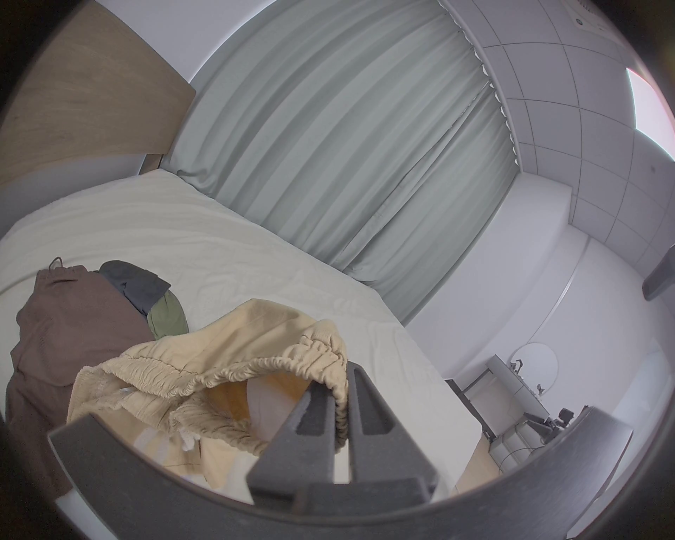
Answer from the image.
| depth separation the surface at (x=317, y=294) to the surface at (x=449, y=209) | 0.68 meters |
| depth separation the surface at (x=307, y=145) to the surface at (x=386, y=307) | 0.58 meters |
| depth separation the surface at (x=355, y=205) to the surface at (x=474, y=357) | 0.48 meters |
